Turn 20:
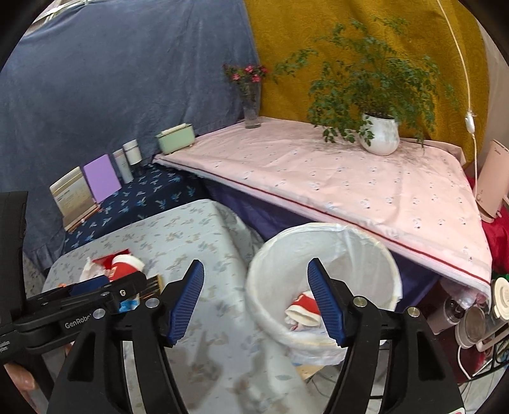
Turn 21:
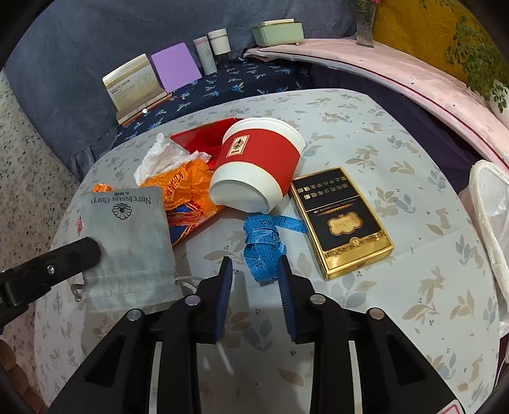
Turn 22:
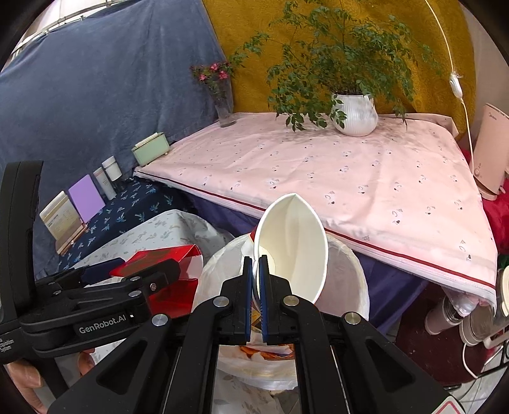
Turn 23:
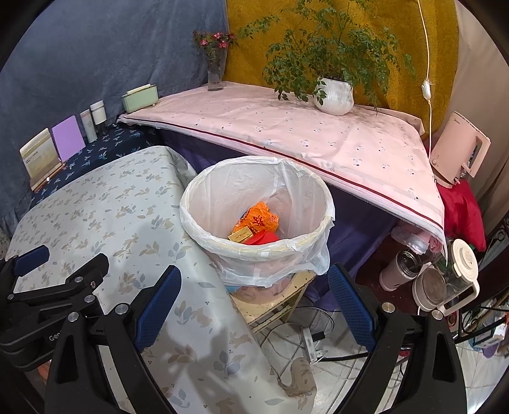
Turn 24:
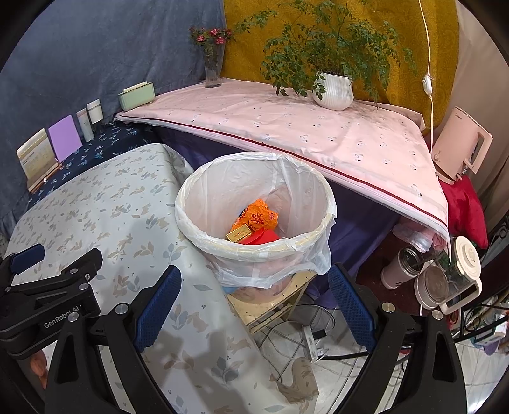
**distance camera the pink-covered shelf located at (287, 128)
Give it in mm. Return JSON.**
{"estimate_mm": 438}

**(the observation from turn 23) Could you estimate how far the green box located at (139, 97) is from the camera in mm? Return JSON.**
{"estimate_mm": 739}

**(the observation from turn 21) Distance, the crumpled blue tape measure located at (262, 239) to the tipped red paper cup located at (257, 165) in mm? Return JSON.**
{"estimate_mm": 53}

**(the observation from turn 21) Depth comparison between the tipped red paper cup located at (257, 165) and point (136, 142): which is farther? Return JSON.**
{"estimate": "point (136, 142)"}

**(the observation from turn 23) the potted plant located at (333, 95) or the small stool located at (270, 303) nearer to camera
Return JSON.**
{"estimate": "small stool"}

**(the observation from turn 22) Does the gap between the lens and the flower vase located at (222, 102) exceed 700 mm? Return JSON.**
{"estimate": true}

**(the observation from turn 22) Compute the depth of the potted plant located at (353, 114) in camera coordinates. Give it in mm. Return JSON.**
{"estimate_mm": 473}

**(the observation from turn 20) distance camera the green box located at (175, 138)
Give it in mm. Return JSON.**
{"estimate_mm": 876}

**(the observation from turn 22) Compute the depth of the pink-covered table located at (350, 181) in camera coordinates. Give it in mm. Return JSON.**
{"estimate_mm": 359}

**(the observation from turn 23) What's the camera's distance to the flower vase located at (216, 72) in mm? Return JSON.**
{"estimate_mm": 934}

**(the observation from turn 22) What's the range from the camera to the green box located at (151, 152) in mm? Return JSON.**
{"estimate_mm": 855}

